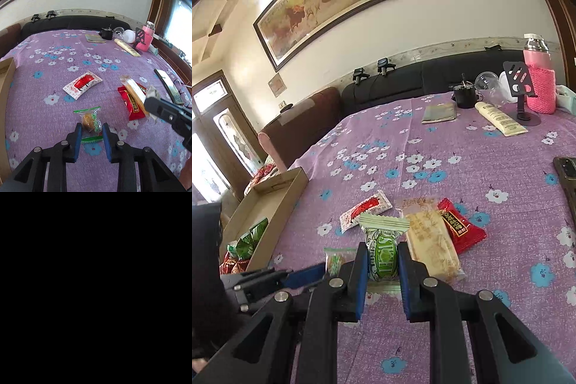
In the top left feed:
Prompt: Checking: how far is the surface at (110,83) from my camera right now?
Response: about 19.3 centimeters

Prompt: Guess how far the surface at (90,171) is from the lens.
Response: about 8.8 centimeters

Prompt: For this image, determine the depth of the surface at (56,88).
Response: about 16.2 centimeters

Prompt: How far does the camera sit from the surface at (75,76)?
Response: about 19.1 centimeters

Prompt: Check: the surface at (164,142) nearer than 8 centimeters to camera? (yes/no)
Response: no

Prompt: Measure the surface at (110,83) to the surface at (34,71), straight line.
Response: about 18.5 centimeters

